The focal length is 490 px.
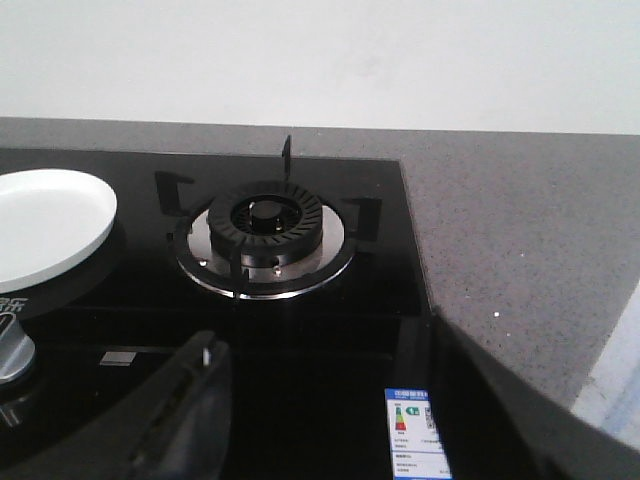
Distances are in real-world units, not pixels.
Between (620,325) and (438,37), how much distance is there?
1.326 ft

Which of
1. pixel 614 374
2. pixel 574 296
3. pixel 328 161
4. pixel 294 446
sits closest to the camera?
pixel 294 446

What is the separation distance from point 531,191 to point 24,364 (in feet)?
1.74

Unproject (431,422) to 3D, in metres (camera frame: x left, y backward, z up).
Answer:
(-0.076, -0.330, -0.129)

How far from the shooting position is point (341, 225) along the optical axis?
49.2cm

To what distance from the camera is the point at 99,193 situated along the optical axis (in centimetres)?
51.6

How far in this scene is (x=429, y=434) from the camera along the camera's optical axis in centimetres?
32.2

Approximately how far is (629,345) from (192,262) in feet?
1.21

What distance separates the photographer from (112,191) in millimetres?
508

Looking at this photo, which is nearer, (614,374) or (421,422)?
(421,422)

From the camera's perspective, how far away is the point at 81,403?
0.34 meters

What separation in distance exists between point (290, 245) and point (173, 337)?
123mm

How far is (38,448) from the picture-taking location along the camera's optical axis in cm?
31.1

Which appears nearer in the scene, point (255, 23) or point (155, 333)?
point (155, 333)

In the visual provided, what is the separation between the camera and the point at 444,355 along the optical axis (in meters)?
0.10

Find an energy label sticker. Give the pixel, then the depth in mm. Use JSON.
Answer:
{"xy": [415, 431], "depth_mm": 324}

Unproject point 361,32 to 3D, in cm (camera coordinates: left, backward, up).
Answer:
(-5.7, -63.0, 24.9)

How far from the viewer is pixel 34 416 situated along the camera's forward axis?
328 mm
